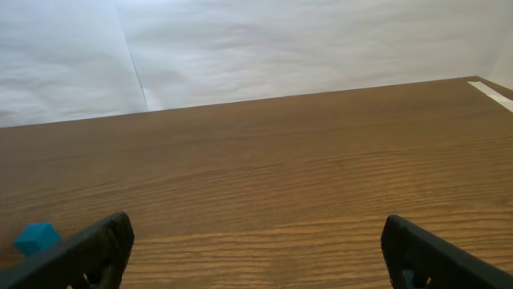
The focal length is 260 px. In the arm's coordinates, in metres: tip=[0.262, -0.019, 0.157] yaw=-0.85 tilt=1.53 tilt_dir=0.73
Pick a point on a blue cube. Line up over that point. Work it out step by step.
Blue cube: pixel (36, 239)
Spot straight below the gripper: below the picture
Offset right in the picture ≈ -0.268 m
Offset up in the picture ≈ 0.125 m
Picture right, in the arm's axes = (cos(yaw), sin(yaw)) = (cos(-0.85), sin(-0.85)) = (0.660, -0.751)
Picture up, in the arm's axes = (-sin(yaw), cos(yaw)) = (0.751, 0.660)
Move = offset right · picture right + offset up · picture up = -0.268 · (0.660, -0.751) + 0.125 · (0.751, 0.660) = (-0.083, 0.284) m
New position = tip + move = (0.262, -0.019) + (-0.083, 0.284) = (0.179, 0.265) m
Distance to move = √((-0.083)² + 0.284²) = 0.296 m
Lined up before the move (within 0.02 m)? 0.296 ≥ 0.02, so no
